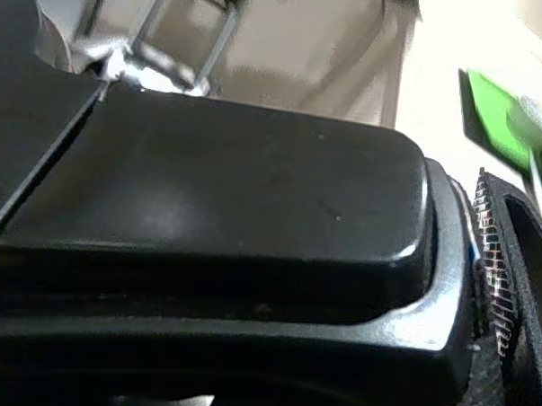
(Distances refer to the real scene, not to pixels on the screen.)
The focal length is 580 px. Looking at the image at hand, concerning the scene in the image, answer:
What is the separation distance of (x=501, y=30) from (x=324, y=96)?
48.2cm

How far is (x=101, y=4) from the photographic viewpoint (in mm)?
1668

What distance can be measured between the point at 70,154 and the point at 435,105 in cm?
89.4

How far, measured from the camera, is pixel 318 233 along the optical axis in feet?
0.20

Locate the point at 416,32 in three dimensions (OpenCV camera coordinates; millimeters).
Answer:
(280, -326, 1103)

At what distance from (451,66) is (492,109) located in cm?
12.8

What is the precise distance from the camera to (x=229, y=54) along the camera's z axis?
161.5 centimetres

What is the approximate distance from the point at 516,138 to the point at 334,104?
0.66m

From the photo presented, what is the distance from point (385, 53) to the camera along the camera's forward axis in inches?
53.58

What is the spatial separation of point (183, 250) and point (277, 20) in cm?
152.8

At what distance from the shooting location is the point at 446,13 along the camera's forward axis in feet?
4.23

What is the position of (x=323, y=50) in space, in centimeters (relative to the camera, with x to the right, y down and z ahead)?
(14.0, -39.4, 153.5)

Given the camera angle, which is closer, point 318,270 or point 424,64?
point 318,270

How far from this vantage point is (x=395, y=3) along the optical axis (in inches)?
50.88

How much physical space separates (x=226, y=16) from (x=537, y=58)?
78.6cm

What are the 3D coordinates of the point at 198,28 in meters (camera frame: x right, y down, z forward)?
(-0.174, -0.436, 1.534)

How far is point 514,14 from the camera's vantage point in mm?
1425

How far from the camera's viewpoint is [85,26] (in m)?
1.71

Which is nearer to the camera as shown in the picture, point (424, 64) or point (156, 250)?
point (156, 250)

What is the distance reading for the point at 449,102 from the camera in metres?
0.94
